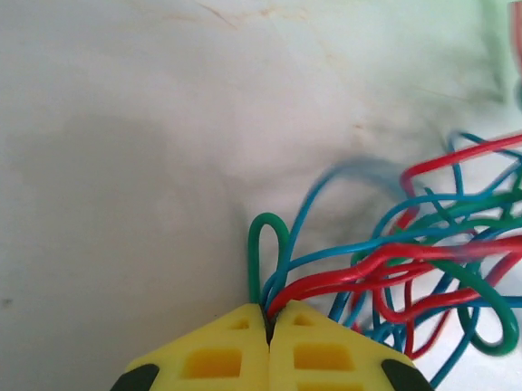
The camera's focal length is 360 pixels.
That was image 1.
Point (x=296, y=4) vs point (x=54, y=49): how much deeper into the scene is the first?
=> Approximately 21 mm
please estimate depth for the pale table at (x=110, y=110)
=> Approximately 80 mm
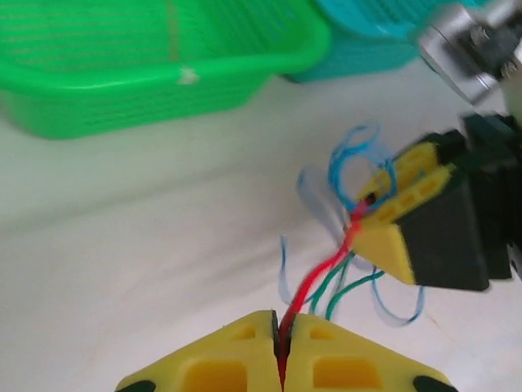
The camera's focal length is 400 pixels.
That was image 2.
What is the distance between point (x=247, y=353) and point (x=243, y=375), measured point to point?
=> Approximately 4 mm
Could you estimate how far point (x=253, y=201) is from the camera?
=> Approximately 330 mm
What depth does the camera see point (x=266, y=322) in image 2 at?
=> Approximately 85 mm
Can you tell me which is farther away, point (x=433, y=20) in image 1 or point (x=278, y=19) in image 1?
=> Point (x=433, y=20) in image 1
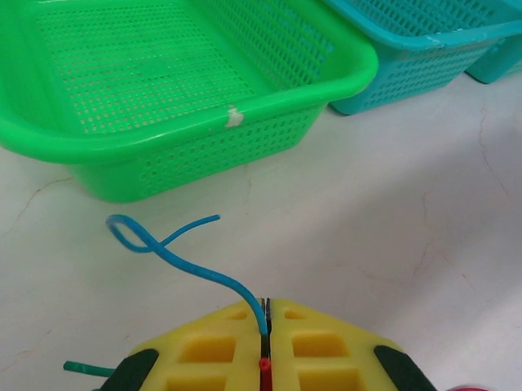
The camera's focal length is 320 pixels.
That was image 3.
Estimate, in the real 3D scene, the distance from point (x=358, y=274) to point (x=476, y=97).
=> Approximately 347 mm
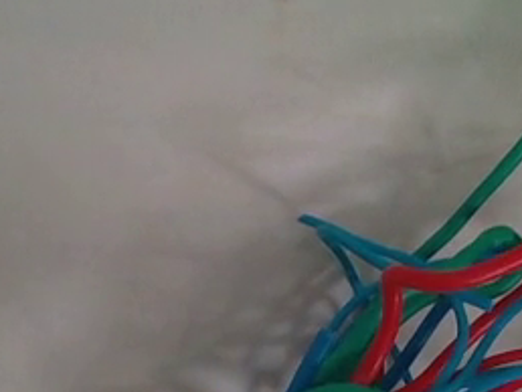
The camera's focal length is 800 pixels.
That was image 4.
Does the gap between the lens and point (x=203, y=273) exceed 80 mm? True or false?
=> True
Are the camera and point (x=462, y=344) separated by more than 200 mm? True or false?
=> False
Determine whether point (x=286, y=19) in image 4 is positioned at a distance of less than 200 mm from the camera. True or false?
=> True
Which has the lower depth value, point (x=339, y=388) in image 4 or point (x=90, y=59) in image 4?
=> Point (x=339, y=388) in image 4
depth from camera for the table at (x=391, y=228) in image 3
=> Approximately 270 mm
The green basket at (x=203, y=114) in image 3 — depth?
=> Approximately 165 mm
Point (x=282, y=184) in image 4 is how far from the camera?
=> Approximately 151 mm
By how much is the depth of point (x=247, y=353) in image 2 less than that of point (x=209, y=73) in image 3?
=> 271 mm
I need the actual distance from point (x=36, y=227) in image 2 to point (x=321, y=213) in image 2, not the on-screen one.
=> Approximately 215 mm
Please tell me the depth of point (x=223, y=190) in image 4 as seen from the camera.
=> Approximately 146 mm
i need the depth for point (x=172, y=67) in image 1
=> Approximately 85 mm
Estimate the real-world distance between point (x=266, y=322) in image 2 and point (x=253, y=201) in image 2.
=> Approximately 245 mm
